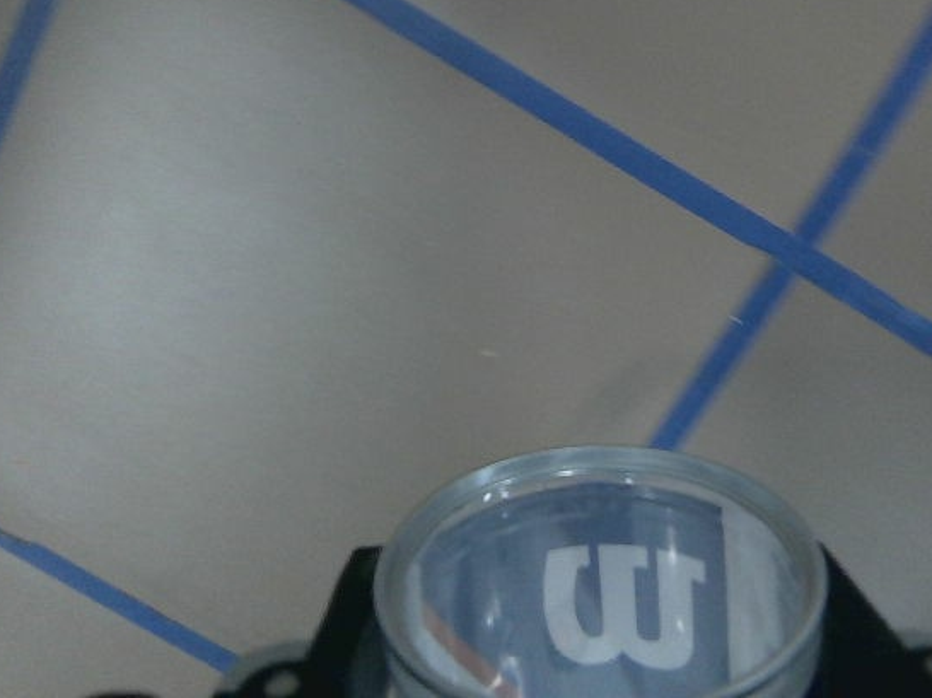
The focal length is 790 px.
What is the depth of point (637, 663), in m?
0.172
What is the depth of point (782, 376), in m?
0.259
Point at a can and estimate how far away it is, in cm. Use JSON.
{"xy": [599, 570], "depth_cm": 17.7}
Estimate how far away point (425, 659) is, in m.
0.136
